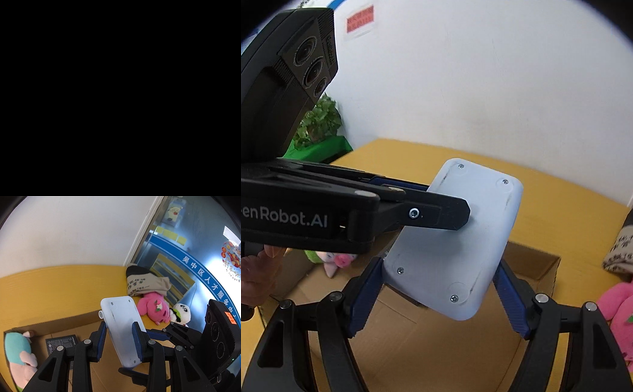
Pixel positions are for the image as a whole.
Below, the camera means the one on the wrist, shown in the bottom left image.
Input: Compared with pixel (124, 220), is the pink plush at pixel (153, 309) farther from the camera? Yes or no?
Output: no
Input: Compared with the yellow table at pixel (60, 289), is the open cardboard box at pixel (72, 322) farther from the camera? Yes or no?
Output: no
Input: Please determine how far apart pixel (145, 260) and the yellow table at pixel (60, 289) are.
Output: 0.823 m
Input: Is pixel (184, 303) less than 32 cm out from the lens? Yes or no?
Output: no
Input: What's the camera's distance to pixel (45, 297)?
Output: 0.331 m
